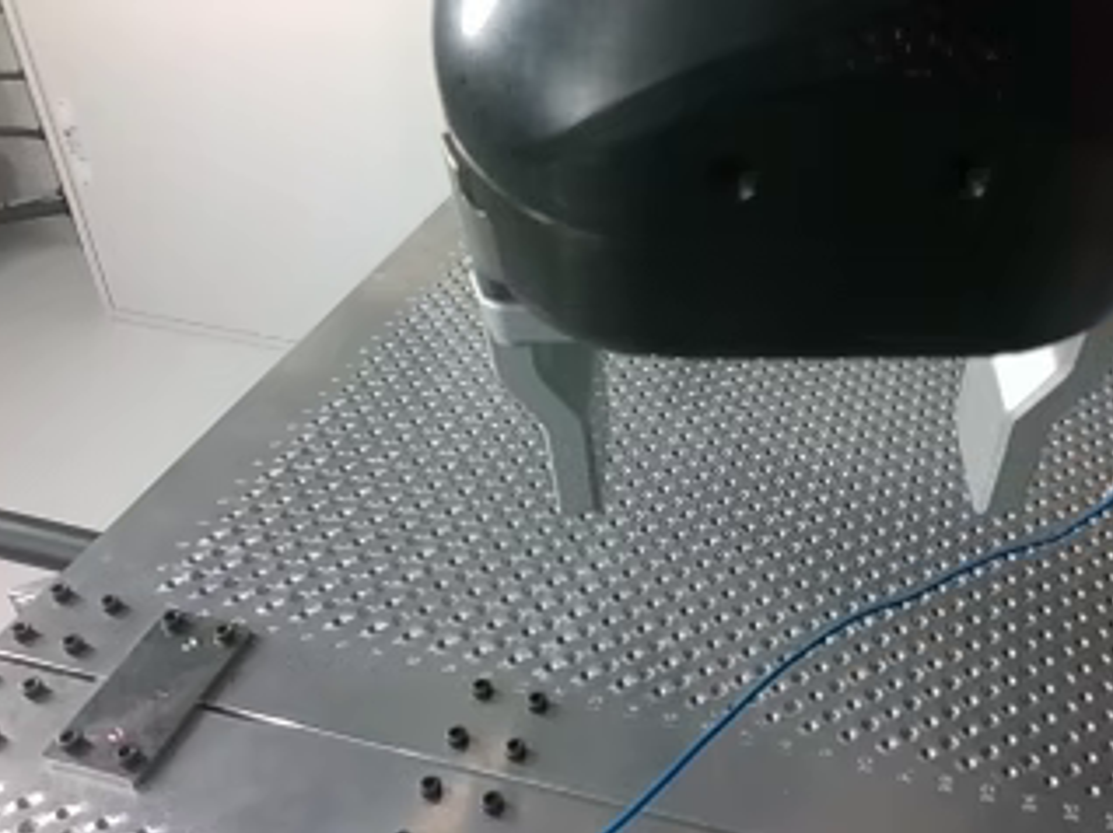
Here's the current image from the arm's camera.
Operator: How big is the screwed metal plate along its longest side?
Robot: Roughly 9.2 centimeters.
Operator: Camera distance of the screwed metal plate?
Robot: Roughly 52.4 centimeters.
